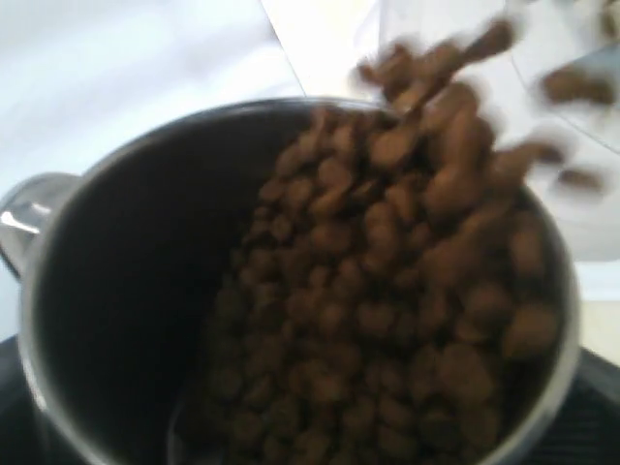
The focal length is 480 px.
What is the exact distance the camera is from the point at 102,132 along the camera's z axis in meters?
0.50

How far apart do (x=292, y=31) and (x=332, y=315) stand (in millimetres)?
498

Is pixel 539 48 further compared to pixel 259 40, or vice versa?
pixel 259 40

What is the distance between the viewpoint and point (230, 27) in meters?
0.56

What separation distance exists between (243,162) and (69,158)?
44.3cm

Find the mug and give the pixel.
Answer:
(88,292)

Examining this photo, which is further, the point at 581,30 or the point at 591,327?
the point at 591,327

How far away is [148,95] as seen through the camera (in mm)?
522

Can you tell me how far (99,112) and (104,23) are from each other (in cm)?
10.2

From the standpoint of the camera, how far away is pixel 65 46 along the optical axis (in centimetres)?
50.6

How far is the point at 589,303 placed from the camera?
0.32m

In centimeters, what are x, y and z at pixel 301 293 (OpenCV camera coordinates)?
(-0.1, 1.7, 9.9)

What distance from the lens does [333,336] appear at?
87 millimetres

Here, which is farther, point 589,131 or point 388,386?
point 589,131

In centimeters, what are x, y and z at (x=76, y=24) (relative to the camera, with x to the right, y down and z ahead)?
(-24.8, -19.9, 51.4)

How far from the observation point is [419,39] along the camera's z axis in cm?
35.2

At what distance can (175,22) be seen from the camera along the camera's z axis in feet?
1.79

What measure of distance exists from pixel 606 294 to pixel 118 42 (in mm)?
508
